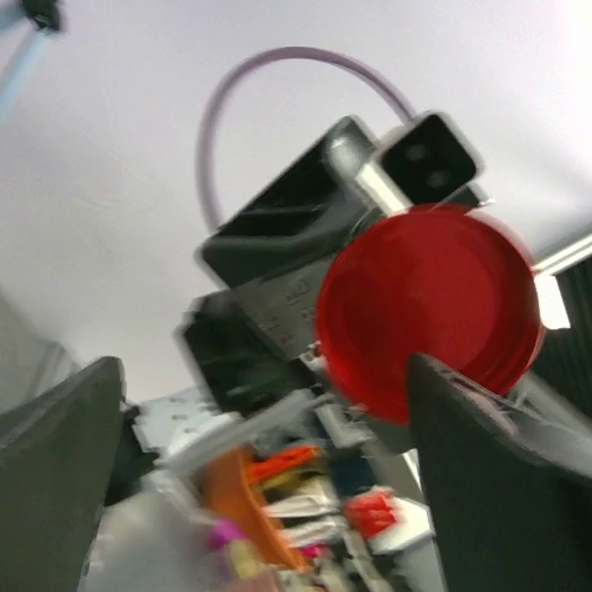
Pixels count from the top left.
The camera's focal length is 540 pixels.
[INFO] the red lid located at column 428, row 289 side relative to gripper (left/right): right
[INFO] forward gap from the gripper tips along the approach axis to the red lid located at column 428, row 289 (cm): 2.2
